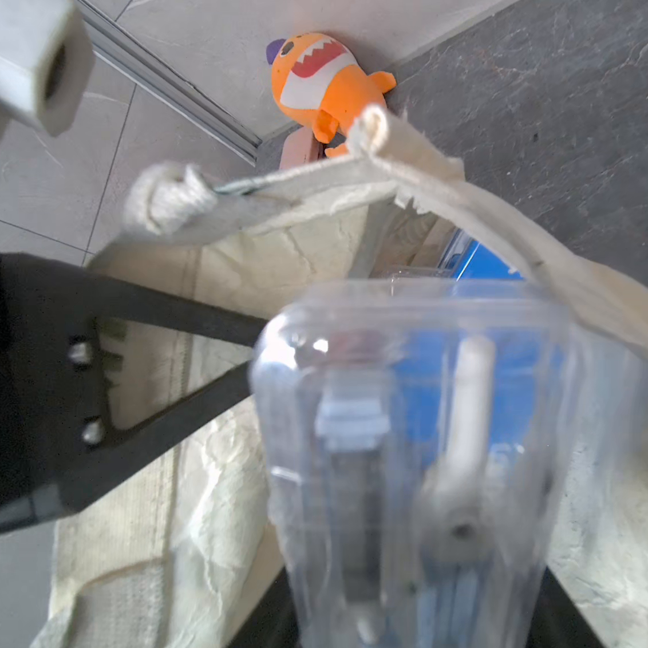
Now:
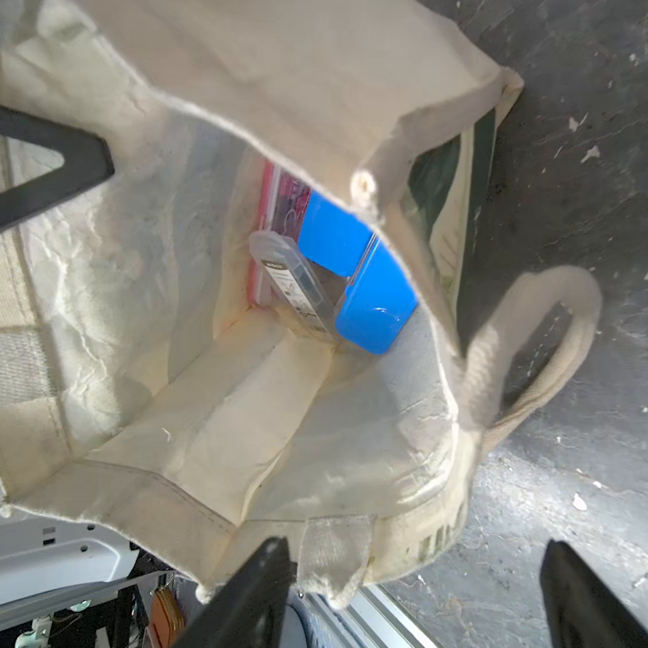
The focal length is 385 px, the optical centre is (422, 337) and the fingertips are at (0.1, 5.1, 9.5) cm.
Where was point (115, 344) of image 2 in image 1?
[238, 567]
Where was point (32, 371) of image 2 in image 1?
[140, 627]
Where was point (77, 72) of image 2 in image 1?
[265, 263]
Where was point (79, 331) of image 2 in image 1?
[206, 556]
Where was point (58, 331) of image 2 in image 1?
[182, 560]
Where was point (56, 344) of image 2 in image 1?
[176, 579]
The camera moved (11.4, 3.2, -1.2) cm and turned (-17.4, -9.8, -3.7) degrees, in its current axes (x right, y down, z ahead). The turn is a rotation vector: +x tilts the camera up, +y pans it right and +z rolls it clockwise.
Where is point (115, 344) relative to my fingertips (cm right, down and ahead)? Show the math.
Same point in image 1: (238, 567)
Lens distortion: small
Without the rotation = (238, 567) rotated by (17.4, 9.8, 3.7) degrees = (321, 412)
Disparity in x = 321 − 115 = 206 px
Pixels from centre = 321 − 422 = -101 px
Depth = (focal length × move right − pixels from centre × move ahead) / disparity = (385 × 11.4 − (-101) × (-1.2)) / 206 = (4389 − 121.2) / 206 = 4267.8 / 206 = 20.7 cm
Right of the camera = (x − centre x) × depth / focal length = (115 − 422) × 20.7 / 385 = -16.5 cm
Down from the camera = (y − centre y) × depth / focal length = (344 − 337) × 20.7 / 385 = 0.4 cm
Offset = (right, down, depth) − fingertips = (-16.5, 0.4, 20.7) − (0.1, 5.1, 9.5) = (-16.6, -4.7, 11.2) cm
Between the fingers? no
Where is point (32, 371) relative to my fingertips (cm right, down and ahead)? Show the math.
Same point in image 1: (140, 627)
Lens distortion: small
Without the rotation = (140, 627) rotated by (17.4, 9.8, 3.7) degrees = (251, 445)
Disparity in x = 251 − 32 = 219 px
Pixels from centre = 251 − 422 = -171 px
Depth = (focal length × move right − pixels from centre × move ahead) / disparity = (385 × 11.4 − (-171) × (-1.2)) / 219 = (4389 − 205.2) / 219 = 4183.8 / 219 = 19.1 cm
Right of the camera ≈ -19.3 cm
Down from the camera ≈ 1.5 cm
Offset = (right, down, depth) − fingertips = (-19.3, 1.5, 19.1) − (0.1, 5.1, 9.5) = (-19.4, -3.6, 9.6) cm
Between the fingers? no
